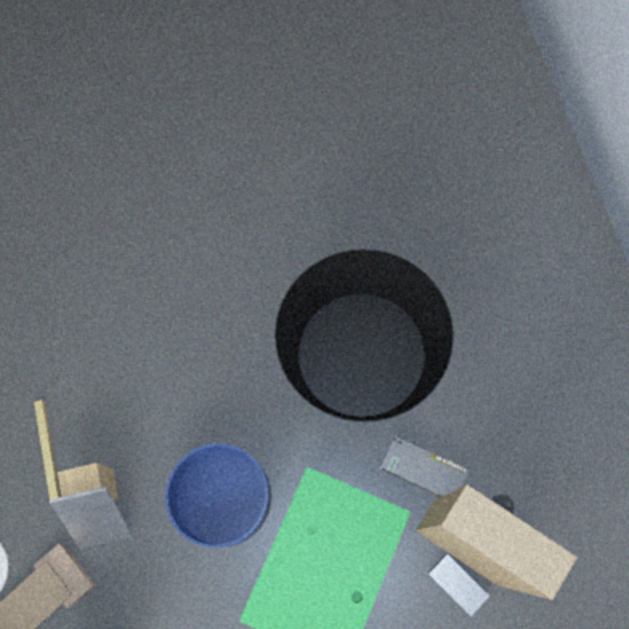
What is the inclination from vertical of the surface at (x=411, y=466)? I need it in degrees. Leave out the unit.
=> 90
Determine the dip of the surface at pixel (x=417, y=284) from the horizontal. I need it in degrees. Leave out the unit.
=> 78
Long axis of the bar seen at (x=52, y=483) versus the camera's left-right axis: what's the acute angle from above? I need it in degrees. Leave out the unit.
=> 77
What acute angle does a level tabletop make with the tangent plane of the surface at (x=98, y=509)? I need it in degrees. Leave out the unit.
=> 57
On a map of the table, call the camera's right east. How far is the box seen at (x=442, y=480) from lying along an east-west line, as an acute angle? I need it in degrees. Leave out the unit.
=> 26
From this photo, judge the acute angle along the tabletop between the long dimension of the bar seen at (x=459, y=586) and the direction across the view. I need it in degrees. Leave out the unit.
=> 45
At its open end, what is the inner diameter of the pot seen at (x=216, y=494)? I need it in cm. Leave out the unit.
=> 10.5
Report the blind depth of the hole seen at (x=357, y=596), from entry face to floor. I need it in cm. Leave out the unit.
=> 2.1
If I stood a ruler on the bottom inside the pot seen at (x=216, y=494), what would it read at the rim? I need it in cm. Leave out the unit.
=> 4.7
